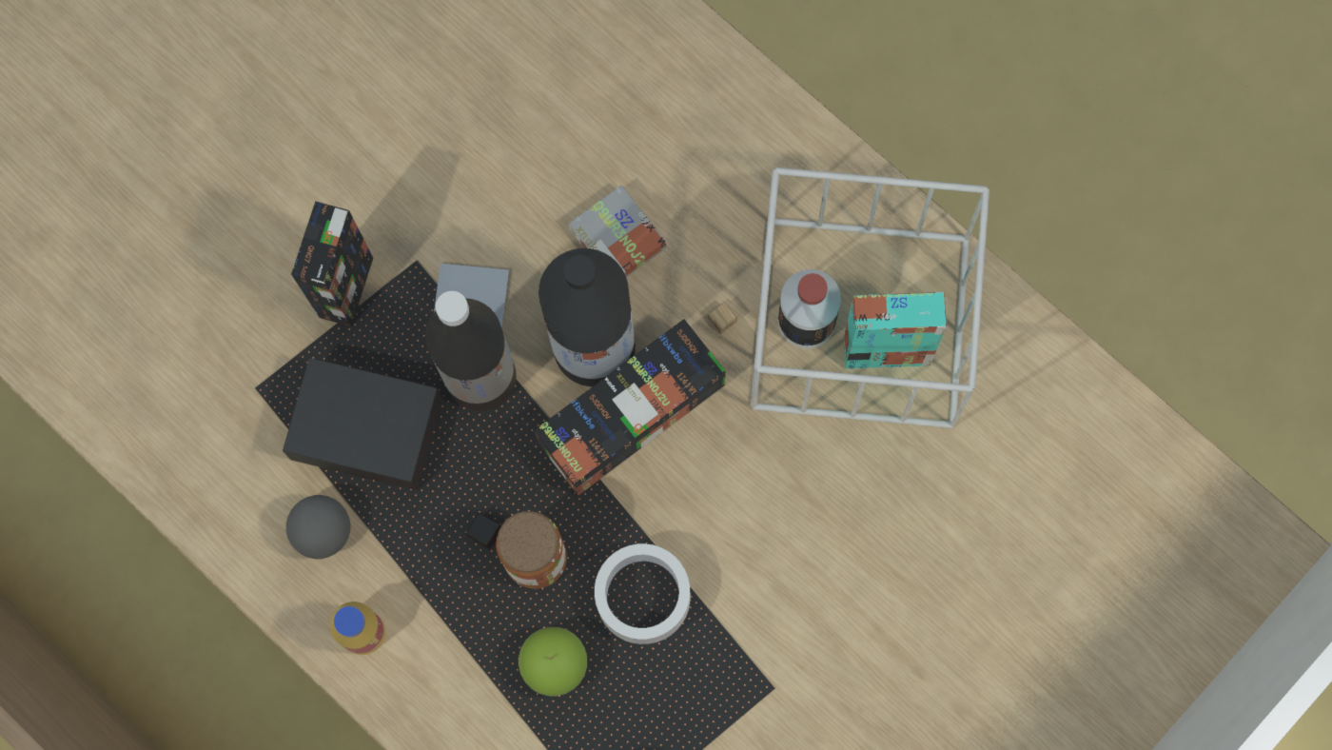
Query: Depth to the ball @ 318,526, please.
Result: 2.4 metres
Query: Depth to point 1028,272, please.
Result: 3.1 metres
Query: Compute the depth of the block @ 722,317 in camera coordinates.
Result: 2.5 metres
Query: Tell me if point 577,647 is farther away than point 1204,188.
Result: no
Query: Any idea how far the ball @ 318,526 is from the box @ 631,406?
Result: 0.3 metres
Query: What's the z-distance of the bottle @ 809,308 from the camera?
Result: 2.4 metres
